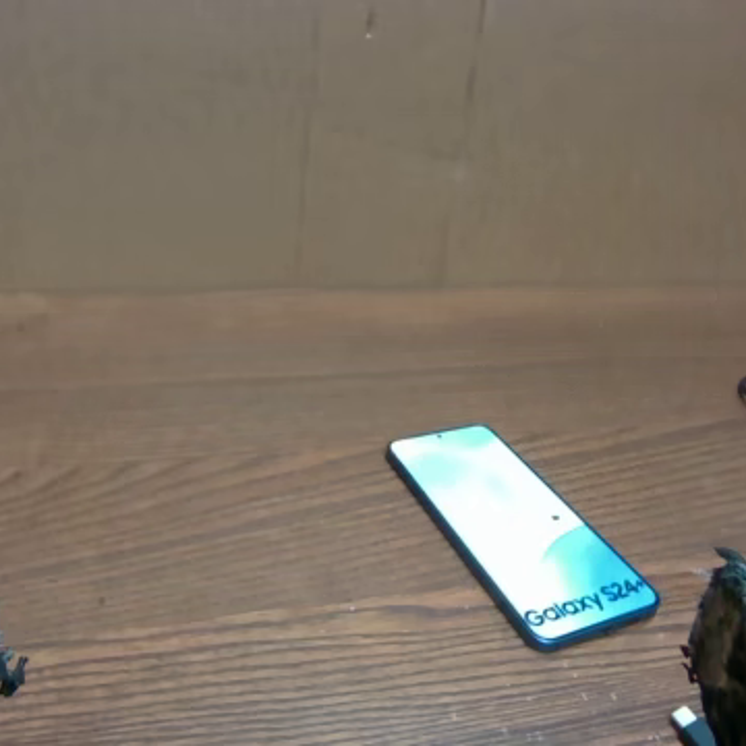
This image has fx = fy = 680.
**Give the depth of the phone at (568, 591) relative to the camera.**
322 mm.

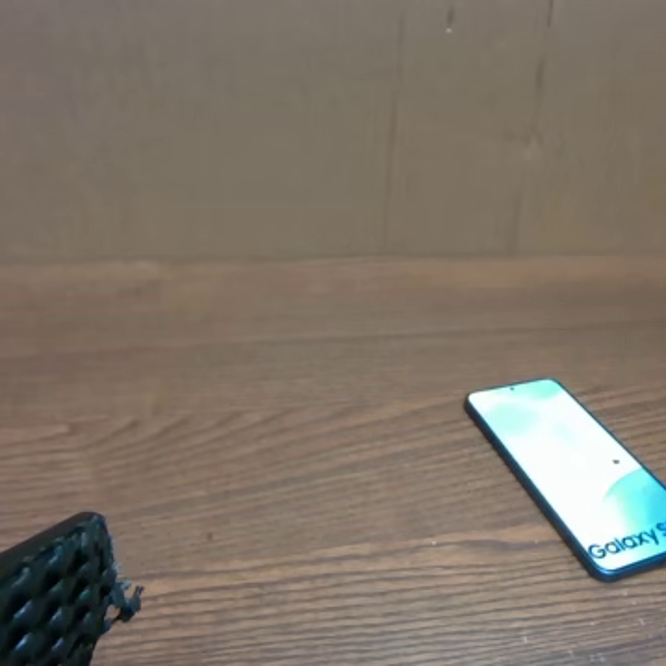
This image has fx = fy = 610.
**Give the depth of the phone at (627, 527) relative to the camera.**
322 mm.

